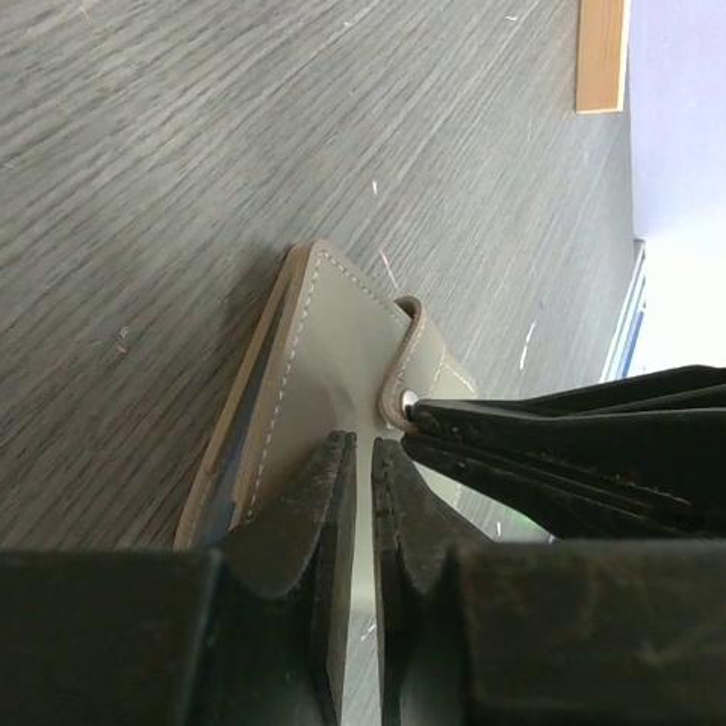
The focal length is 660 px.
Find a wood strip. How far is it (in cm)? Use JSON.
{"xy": [608, 99], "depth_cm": 34.9}
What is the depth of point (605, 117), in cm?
42.7
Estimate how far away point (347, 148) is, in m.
0.17
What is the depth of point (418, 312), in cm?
17.7
